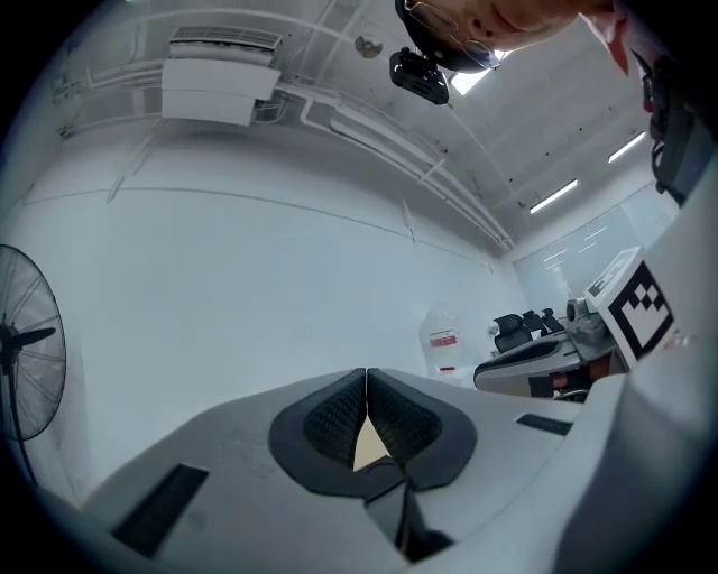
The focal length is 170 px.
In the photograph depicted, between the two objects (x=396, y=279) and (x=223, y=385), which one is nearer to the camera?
(x=223, y=385)

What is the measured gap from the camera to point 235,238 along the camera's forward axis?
78.9cm

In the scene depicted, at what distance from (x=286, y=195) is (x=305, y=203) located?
0.492 ft

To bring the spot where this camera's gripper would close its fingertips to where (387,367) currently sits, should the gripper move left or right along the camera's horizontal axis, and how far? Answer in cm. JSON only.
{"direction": "right", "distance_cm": 15.2}

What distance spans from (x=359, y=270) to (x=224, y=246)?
32.51 inches

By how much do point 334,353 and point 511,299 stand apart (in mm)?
4182

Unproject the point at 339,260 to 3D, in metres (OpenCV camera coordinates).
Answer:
(-0.144, -0.168, 1.097)

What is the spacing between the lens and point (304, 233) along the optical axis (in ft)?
3.405

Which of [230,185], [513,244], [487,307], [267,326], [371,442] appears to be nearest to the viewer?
[371,442]

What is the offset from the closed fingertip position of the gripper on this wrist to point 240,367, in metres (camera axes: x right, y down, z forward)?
(-0.531, 0.299, 0.493)

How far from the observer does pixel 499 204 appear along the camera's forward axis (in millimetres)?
2983

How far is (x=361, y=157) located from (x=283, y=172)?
4.105 feet

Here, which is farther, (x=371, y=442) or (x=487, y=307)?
(x=487, y=307)

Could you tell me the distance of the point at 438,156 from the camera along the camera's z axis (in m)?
1.534

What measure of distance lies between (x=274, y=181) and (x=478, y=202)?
2.538 meters

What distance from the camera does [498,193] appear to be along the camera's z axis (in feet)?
9.499

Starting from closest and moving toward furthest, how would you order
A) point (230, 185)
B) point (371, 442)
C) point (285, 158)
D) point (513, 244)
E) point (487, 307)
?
1. point (371, 442)
2. point (230, 185)
3. point (285, 158)
4. point (487, 307)
5. point (513, 244)

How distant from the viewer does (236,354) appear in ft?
2.009

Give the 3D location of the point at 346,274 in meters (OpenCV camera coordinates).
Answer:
(-0.098, -0.077, 1.081)

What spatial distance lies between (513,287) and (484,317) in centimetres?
257.0

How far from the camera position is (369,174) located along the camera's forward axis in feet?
5.917

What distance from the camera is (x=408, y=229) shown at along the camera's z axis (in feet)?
5.666

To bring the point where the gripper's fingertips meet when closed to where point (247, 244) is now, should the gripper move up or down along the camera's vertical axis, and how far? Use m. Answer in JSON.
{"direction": "up", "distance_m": 0.280}

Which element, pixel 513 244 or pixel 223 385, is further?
pixel 513 244

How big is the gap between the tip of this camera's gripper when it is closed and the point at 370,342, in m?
0.919

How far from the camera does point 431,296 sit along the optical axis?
1466mm

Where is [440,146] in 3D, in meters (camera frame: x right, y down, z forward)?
(1.265, -2.247, 2.111)
